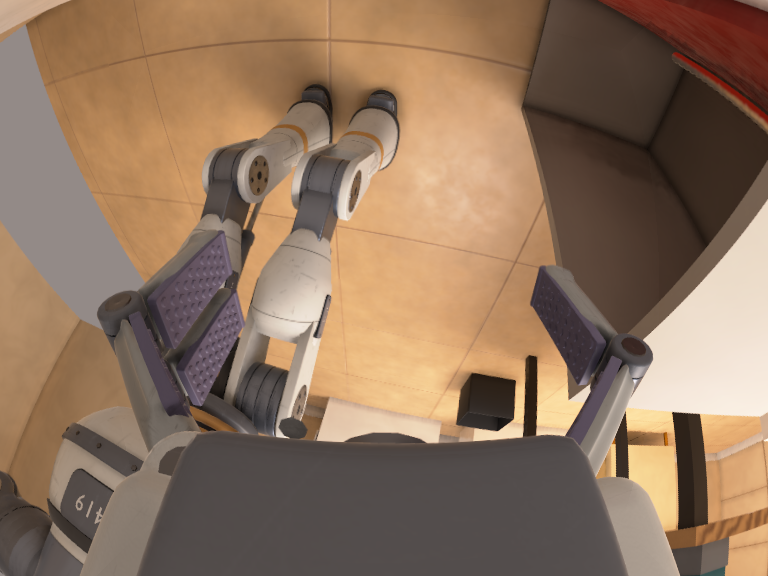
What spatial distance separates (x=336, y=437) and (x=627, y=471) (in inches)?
73.28

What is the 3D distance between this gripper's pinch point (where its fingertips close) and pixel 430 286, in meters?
1.154

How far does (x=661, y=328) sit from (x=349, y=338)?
5.220ft

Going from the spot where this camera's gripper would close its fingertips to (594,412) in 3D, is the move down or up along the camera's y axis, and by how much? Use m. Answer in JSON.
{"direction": "down", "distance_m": 0.031}

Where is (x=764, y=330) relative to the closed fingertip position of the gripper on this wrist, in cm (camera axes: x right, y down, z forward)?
(29.4, 3.5, 2.1)

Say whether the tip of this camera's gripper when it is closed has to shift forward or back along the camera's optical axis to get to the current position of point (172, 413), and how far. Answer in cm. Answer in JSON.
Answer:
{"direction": "back", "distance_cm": 7.9}

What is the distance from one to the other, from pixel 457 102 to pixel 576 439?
0.824 metres

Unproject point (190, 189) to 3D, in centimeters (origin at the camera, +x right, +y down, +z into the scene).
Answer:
(-71.6, -36.4, 112.7)

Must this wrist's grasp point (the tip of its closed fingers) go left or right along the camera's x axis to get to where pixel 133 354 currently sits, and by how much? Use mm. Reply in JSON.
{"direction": "left", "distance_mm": 55}

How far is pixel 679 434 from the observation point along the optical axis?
0.473m

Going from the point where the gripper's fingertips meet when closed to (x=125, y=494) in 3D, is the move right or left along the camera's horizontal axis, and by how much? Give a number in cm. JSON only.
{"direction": "left", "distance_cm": 3.6}

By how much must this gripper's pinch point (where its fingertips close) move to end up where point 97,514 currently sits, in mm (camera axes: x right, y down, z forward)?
(-264, 210, 63)

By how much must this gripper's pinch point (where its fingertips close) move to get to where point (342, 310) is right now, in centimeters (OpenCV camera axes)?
(-18.3, 10.1, 139.7)

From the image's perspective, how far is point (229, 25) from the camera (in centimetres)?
64.2

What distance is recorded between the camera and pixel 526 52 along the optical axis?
1.938 feet

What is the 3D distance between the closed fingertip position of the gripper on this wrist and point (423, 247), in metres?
1.012

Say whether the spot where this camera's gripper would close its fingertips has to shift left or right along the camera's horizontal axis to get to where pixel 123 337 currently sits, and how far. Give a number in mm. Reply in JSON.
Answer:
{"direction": "left", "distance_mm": 64}

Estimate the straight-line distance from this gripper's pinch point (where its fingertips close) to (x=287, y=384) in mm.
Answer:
347

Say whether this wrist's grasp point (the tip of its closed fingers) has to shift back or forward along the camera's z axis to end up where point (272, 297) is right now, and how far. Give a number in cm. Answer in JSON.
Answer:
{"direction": "forward", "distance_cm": 29.8}

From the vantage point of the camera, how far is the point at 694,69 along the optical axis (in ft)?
1.017
